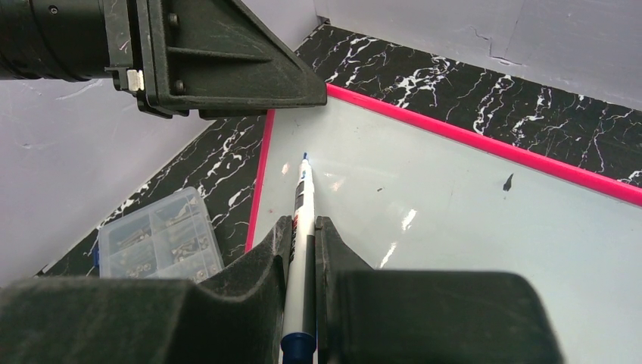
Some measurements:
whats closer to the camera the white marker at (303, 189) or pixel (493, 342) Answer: Pixel (493, 342).
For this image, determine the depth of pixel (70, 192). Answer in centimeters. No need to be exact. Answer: 47 cm.
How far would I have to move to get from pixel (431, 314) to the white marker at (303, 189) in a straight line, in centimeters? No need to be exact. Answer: 14 cm.
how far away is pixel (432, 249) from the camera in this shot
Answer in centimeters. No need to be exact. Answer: 17 cm.
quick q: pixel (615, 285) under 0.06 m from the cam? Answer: No.
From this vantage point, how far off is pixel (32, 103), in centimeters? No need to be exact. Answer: 39 cm.
